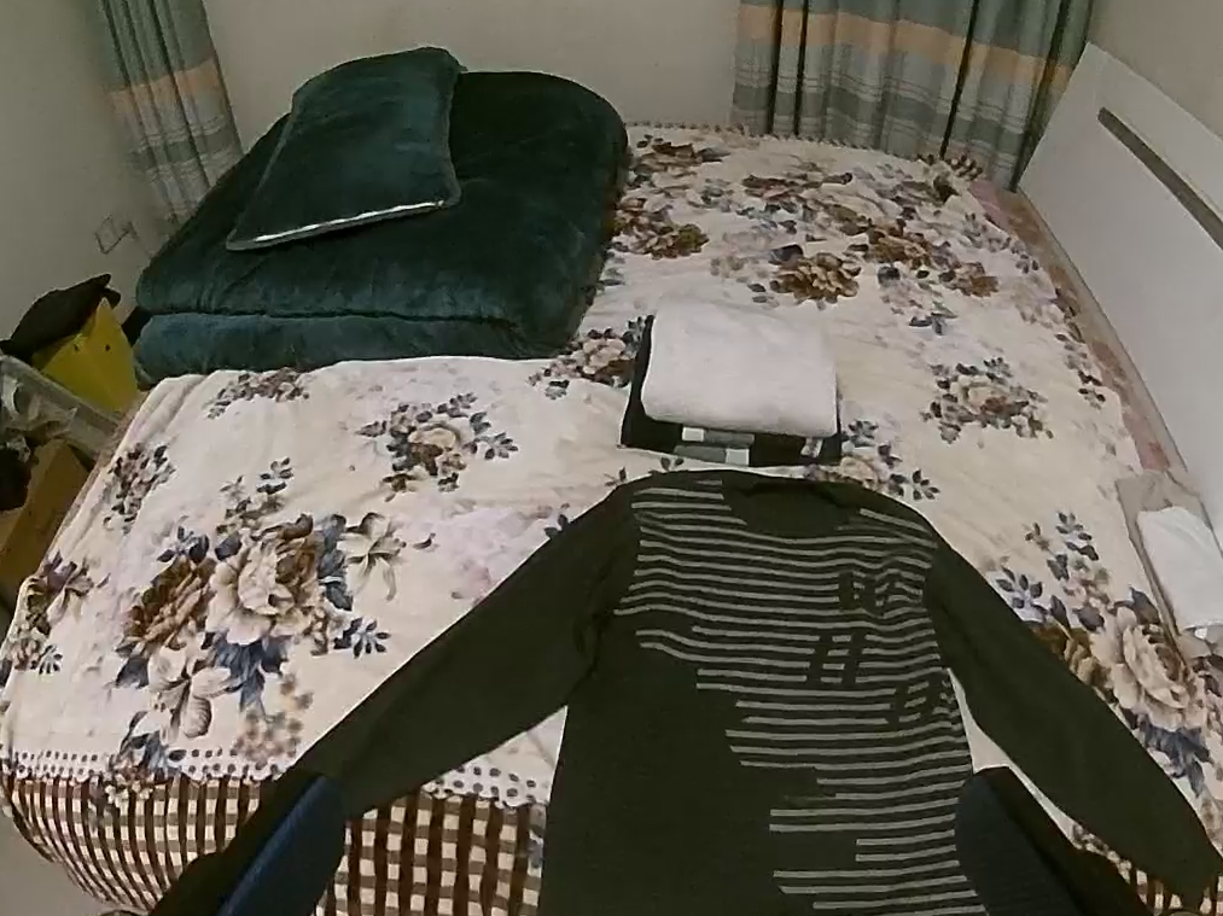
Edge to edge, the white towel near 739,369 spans 24.1 cm.
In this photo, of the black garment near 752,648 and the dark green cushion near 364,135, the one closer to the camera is the black garment.
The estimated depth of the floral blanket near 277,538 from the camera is 86.4 cm.
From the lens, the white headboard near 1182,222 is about 97.8 cm away.
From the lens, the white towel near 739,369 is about 90.0 cm away.
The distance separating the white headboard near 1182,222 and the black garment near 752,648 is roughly 113.8 cm.
